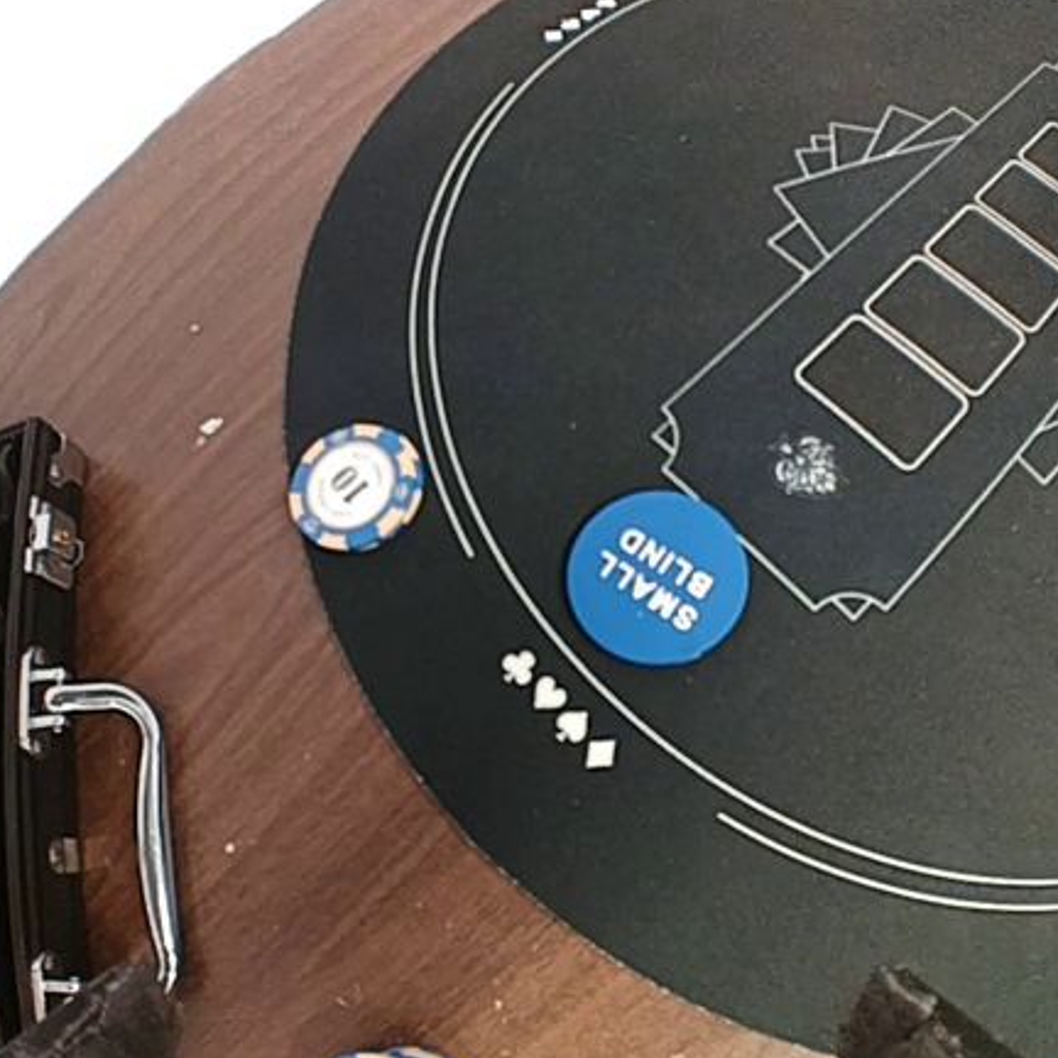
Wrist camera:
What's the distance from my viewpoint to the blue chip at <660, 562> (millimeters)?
219 mm

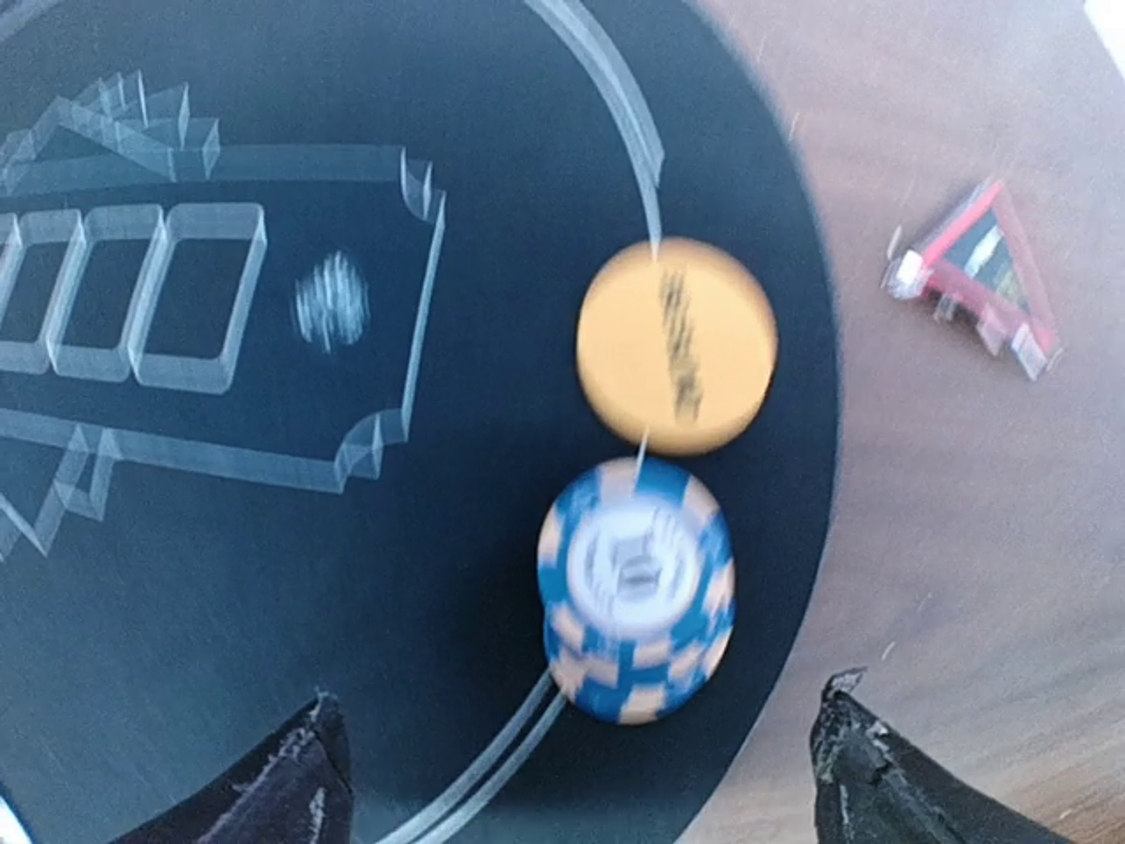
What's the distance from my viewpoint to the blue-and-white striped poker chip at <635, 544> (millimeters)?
122 mm

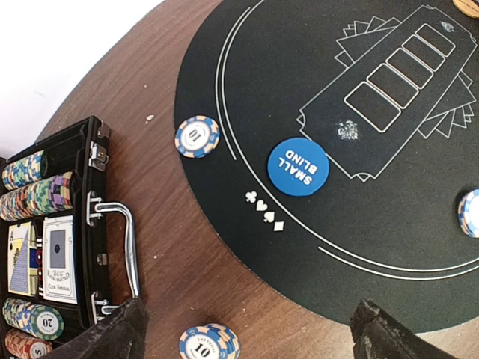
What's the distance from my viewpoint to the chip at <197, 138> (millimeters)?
215 mm

